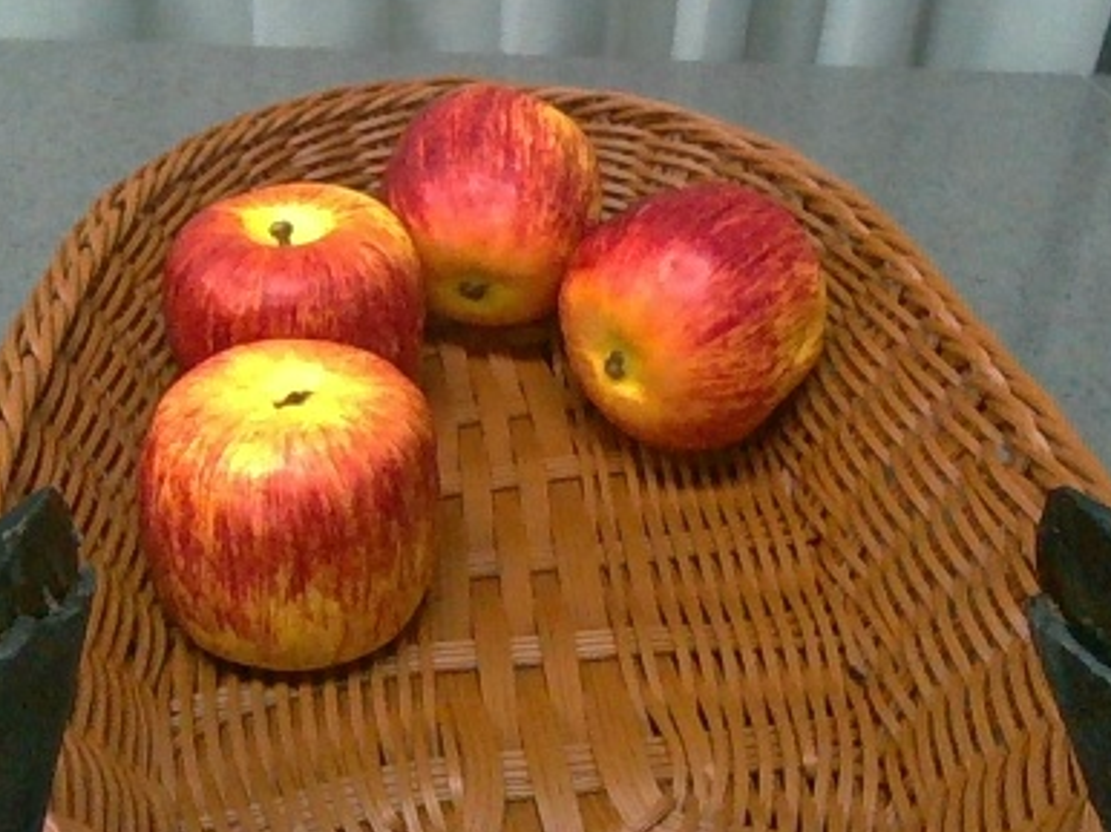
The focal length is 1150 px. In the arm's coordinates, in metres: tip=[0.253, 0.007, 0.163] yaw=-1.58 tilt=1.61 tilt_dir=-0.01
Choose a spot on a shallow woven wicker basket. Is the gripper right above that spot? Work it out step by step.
Shallow woven wicker basket: pixel (90, 280)
Spot straight below the gripper: below the image
Gap right in the image ≈ -0.100 m
Gap up in the image ≈ 0.194 m
Image right, in the arm's axes = (cos(yaw), sin(yaw)) = (cos(-1.58), sin(-1.58)) = (-0.009, -1.000)
Image up, in the arm's axes = (-sin(yaw), cos(yaw)) = (1.000, -0.009)
Move = gap right · image right + gap up · image up = -0.100 · (-0.009, -1.000) + 0.194 · (1.000, -0.009) = (0.195, 0.098) m
Target = tip + move = (0.253, 0.007) + (0.195, 0.098) = (0.448, 0.105) m
Distance to move = √(0.195² + 0.098²) = 0.218 m
Lined up (within 0.02 m)? 0.218 ≥ 0.02, so no
